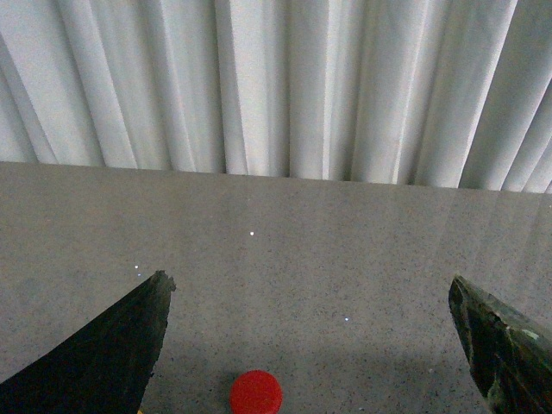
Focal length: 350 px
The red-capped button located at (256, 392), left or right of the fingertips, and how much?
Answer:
Left: 2.2 cm.
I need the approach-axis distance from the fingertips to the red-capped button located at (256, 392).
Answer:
Approximately 6.8 cm.
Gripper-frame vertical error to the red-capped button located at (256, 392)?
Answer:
Down: 16.2 cm.
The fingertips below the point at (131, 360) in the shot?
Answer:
No.
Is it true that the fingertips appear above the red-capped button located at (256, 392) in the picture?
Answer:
Yes.
